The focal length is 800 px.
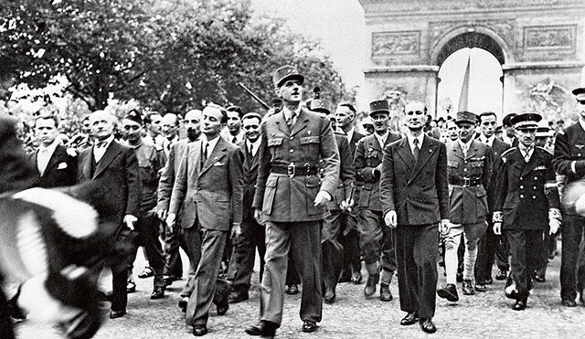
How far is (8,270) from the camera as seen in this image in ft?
5.96

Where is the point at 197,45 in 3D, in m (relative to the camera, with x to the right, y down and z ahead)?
(-3.73, -4.91, 31.50)

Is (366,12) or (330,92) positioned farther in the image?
(330,92)

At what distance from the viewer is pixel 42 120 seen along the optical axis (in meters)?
8.23

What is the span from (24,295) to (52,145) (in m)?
6.53

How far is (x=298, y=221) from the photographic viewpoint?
748cm

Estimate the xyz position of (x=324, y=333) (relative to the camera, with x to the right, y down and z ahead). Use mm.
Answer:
(305, 1536, 7492)

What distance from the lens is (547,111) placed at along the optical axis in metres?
35.3

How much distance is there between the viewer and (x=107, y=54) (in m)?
27.5

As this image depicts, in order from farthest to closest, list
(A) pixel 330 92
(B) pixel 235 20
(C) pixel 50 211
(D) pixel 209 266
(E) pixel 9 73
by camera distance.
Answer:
(A) pixel 330 92
(B) pixel 235 20
(D) pixel 209 266
(E) pixel 9 73
(C) pixel 50 211

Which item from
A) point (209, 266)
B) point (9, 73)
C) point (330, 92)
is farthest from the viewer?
point (330, 92)

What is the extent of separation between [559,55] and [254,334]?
31.1 metres

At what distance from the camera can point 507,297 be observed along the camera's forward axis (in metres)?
9.65

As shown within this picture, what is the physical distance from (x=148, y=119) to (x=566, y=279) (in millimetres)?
7099

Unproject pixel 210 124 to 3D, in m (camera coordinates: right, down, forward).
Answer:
(-0.81, -0.44, 7.91)

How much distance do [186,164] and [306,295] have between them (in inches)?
71.8

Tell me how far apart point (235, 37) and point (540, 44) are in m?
13.8

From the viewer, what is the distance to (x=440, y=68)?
1497 inches

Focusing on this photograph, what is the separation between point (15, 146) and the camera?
2.06 metres

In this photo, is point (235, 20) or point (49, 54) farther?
point (235, 20)

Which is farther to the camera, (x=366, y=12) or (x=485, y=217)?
(x=366, y=12)

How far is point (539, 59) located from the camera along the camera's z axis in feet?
117

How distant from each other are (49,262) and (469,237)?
353 inches
